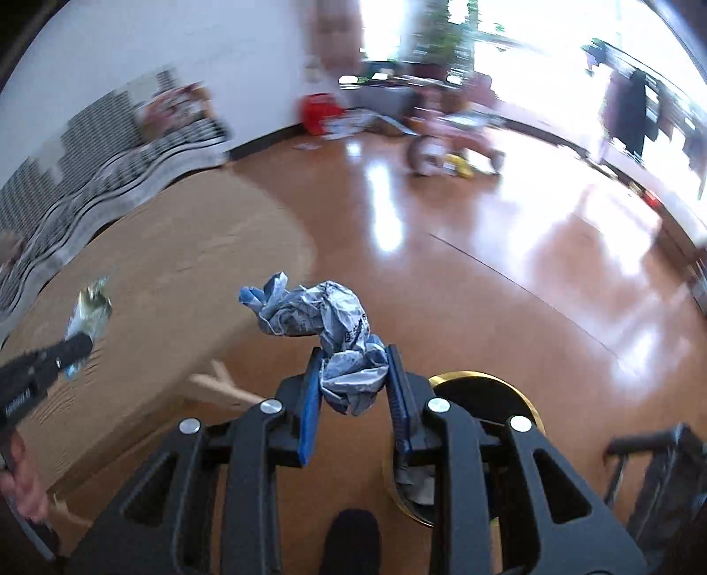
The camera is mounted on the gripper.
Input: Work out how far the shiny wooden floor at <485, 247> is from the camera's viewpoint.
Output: Its depth is about 945 millimeters.
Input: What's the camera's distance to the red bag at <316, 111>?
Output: Somewhere near 1813 millimeters.
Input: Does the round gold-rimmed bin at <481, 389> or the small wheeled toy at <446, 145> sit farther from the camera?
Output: It would be the small wheeled toy.
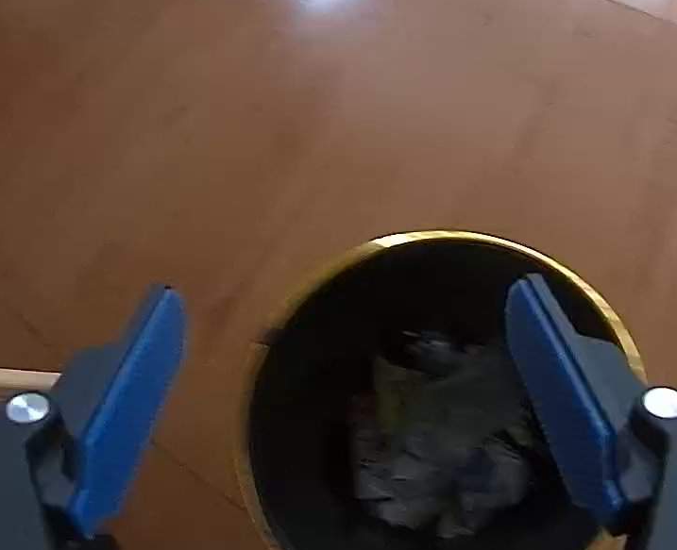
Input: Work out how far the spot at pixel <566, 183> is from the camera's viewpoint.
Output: Its depth is about 632 millimeters.
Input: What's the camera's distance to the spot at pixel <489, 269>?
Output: Somewhere near 385 millimeters.
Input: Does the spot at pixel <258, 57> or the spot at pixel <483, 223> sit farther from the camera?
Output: It would be the spot at pixel <258, 57>.
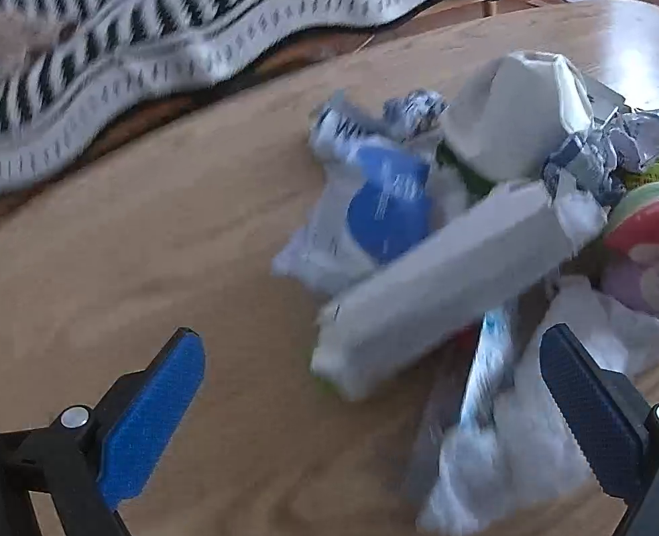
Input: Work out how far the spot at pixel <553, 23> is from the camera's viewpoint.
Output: Its depth is about 393 millimeters.
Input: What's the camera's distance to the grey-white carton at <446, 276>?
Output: Somewhere near 133 millimeters.
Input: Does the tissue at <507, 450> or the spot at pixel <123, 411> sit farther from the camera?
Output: It would be the tissue at <507, 450>.
